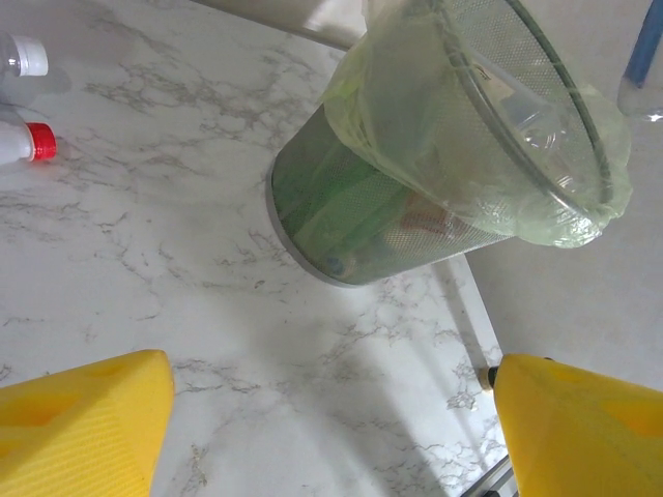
**Question:** For alignment with the gripper, which side of the frame should the red-cap bottle located at (25,142) be shifted toward?
**Answer:** Right

**Question:** Which vertical direction in the frame gets the red-cap bottle located at (25,142) over to the white-cap bottle located at (21,57)?
**Answer:** Up

**Question:** Say the white-cap bottle located at (21,57) slides left. Does it end up farther from the gripper?
**Answer:** Yep

